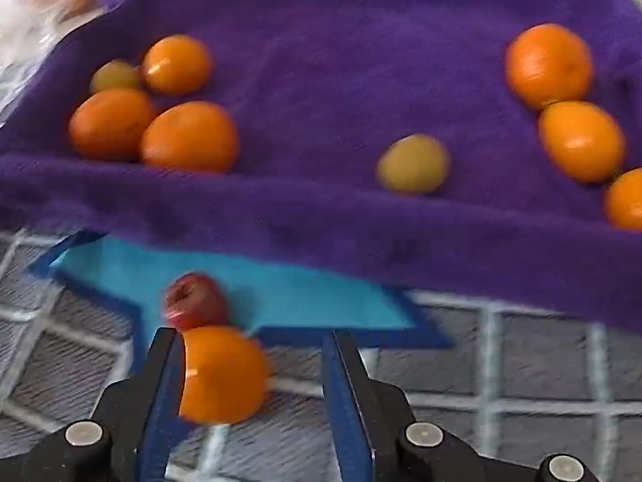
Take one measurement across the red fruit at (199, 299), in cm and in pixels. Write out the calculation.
Real size ≈ 2.1 cm
Opposite edges: (163, 306), (224, 295)
Size in the image = √((224 - 163)² + (306 - 295)²) = 62 px
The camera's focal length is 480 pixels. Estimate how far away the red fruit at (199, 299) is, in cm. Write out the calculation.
Distance = focal length × real size / size in the image = 480 × 2.1 / 62 = 16.3 cm
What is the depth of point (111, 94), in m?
0.219
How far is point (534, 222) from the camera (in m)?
0.132
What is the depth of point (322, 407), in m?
0.146
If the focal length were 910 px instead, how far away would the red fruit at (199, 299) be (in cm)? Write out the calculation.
Distance = focal length × real size / size in the image = 910 × 2.1 / 62 = 30.8 cm
